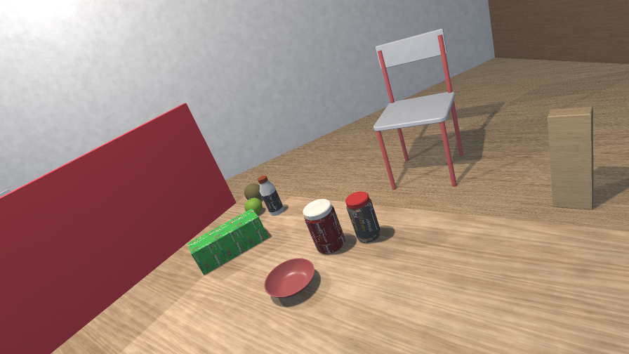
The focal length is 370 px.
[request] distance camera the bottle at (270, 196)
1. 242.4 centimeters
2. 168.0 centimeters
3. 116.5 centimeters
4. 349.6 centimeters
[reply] 3
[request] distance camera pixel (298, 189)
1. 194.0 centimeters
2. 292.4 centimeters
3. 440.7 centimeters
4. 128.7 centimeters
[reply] 2
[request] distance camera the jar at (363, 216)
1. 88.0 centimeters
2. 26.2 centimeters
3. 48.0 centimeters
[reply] 1
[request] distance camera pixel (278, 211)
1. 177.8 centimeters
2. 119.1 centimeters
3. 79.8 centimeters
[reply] 2
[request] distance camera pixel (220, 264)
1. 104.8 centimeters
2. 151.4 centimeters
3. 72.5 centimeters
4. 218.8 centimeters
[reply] 1
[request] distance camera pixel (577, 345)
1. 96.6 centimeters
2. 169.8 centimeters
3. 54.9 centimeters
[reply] 3
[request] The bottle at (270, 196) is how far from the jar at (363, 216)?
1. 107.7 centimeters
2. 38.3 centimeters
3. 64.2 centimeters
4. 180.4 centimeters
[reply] 2
